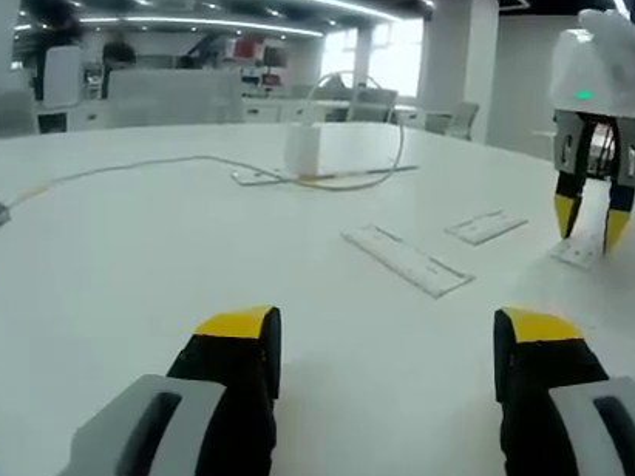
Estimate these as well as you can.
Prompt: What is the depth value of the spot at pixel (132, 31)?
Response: approx. 4.09 metres

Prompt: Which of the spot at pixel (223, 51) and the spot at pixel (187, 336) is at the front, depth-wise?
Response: the spot at pixel (187, 336)

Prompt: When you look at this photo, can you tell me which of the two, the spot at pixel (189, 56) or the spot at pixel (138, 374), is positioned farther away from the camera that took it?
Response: the spot at pixel (189, 56)

